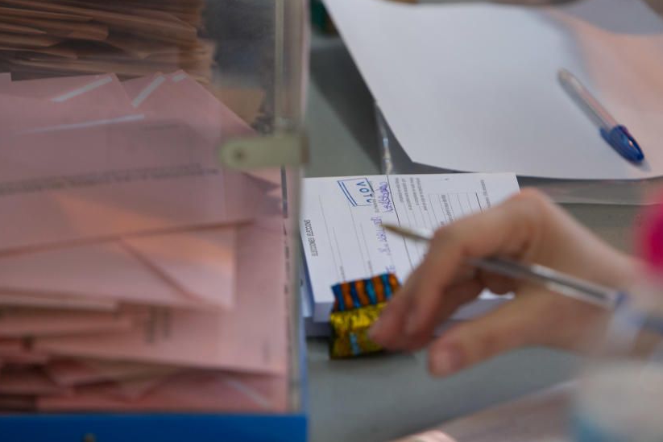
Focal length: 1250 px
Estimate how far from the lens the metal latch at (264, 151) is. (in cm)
About 65.3 centimetres.
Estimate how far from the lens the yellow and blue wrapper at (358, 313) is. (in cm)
About 81.5 centimetres.
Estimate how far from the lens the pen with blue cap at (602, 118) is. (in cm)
About 107.3 centimetres.
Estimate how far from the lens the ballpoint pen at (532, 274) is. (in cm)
About 68.4 centimetres.
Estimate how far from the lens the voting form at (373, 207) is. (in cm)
About 92.9 centimetres.
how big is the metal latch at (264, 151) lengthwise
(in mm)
About 46 millimetres.
